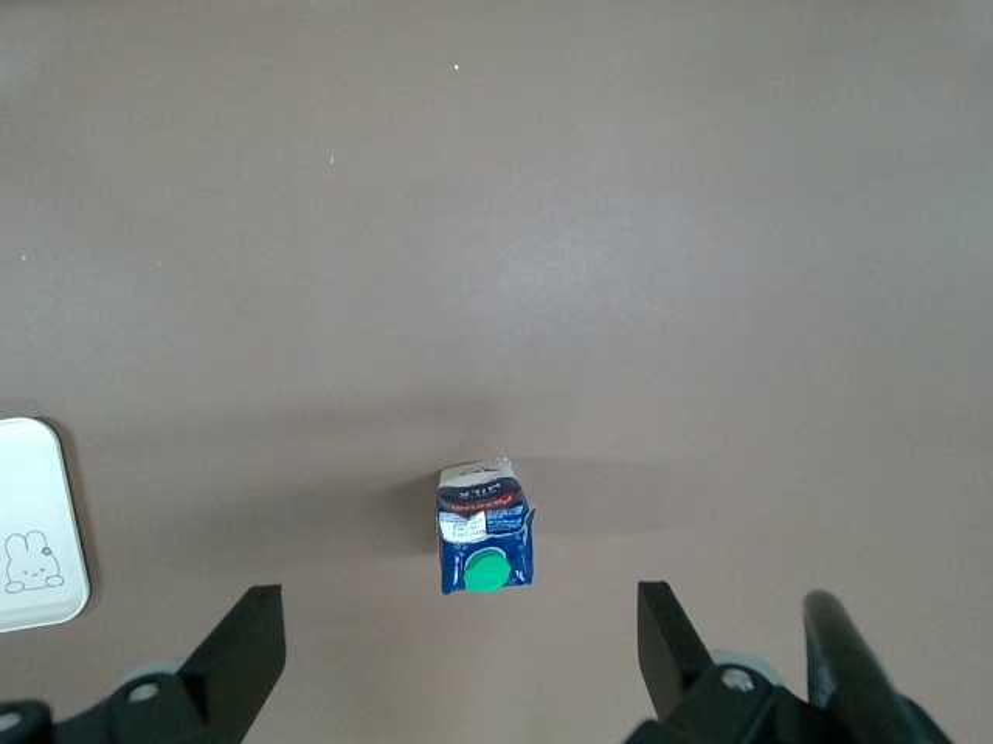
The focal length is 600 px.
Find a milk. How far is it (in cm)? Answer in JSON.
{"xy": [486, 546], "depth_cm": 43.8}
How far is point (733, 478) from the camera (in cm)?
64.7
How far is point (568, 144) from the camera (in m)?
0.611
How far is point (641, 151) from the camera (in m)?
0.614
